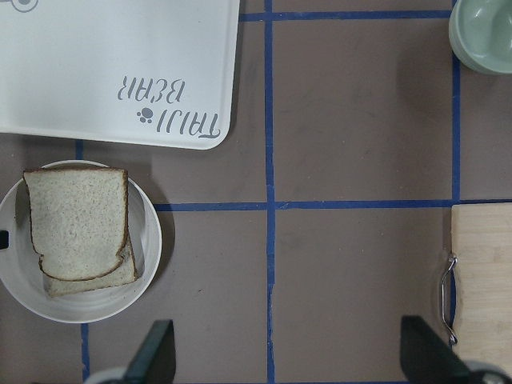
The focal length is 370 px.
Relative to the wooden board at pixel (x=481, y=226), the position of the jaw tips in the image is lower.
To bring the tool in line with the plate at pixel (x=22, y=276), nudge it left.
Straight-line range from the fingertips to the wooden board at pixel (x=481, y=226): 40.2 cm.
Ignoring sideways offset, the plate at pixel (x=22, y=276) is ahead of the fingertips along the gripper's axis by 29.9 cm.
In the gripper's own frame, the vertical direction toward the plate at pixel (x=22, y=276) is down.
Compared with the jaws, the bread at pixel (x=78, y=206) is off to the left.
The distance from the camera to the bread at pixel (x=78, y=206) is 43.0 cm.
